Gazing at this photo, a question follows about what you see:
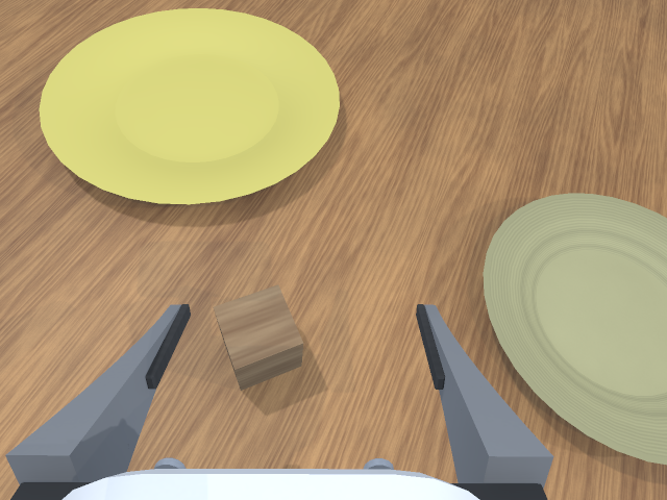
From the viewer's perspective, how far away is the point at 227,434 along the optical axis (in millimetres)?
205

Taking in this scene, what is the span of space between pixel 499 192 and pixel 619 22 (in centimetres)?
25.4

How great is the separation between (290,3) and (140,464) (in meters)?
0.355

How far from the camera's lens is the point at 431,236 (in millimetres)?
272

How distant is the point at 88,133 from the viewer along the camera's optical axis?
0.278m

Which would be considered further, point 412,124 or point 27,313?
point 412,124

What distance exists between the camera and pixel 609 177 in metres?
0.310

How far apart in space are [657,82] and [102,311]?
16.95 inches

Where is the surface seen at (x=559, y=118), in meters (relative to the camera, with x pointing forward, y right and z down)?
(0.339, 0.164, -0.096)

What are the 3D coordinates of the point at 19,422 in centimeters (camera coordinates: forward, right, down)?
(20.1, -13.5, 7.4)

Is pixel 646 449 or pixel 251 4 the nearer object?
pixel 646 449

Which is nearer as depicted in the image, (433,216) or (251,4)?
(433,216)

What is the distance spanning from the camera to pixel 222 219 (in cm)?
26.6

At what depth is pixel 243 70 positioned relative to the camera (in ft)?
1.086

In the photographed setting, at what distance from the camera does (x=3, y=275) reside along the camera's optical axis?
0.775 feet

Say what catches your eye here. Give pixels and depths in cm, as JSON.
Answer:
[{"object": "plate", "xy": [587, 314], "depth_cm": 24.8}, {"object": "cube", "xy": [260, 336], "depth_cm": 19.9}]

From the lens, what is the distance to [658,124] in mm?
344

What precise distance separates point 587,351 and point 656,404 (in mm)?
36
